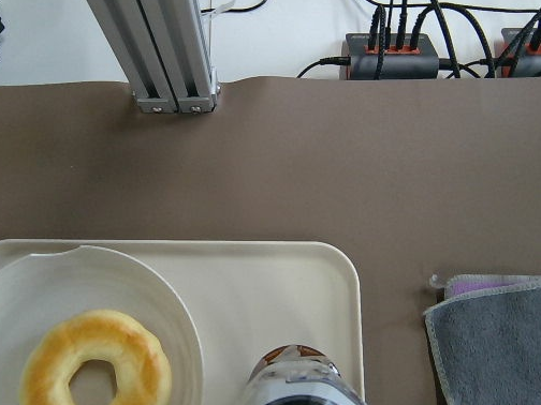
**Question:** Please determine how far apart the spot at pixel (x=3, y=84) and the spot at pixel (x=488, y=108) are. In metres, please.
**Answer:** My estimate is 0.509 metres.

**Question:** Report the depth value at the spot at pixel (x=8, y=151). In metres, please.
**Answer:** Maybe 0.421 metres.

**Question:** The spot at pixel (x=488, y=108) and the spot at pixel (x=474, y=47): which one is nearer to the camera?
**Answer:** It looks like the spot at pixel (x=488, y=108) is nearer.

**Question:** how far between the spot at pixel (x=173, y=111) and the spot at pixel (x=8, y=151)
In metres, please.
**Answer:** The distance is about 0.145 metres.

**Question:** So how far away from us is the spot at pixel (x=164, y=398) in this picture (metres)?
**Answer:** Looks like 0.344 metres.

